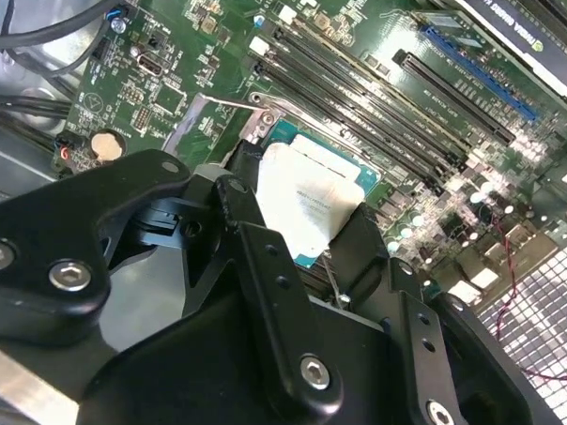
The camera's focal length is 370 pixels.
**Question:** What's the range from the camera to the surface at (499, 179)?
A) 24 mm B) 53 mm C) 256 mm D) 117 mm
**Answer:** C

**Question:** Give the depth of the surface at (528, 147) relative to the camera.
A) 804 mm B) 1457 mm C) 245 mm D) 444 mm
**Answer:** C

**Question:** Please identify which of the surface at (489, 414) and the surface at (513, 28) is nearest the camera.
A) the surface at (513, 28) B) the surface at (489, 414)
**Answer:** B

